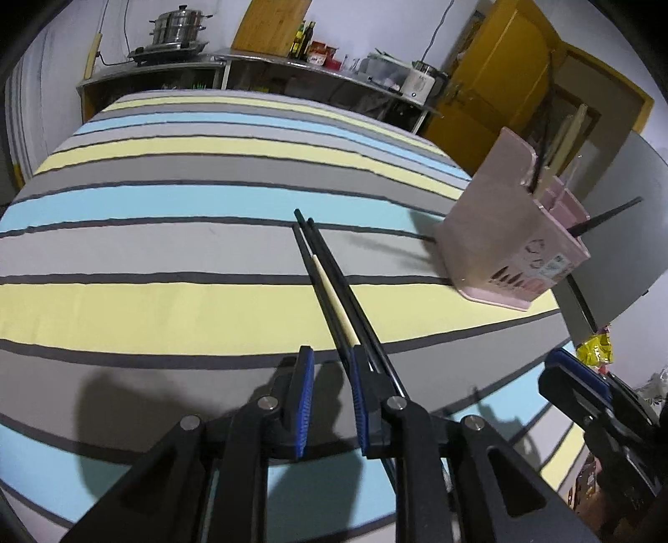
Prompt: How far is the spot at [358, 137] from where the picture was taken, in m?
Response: It's roughly 0.364 meters from the lens.

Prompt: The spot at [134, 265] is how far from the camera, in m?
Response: 0.126 meters, roughly.

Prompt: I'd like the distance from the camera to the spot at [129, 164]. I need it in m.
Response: Roughly 0.173 meters from the viewpoint.

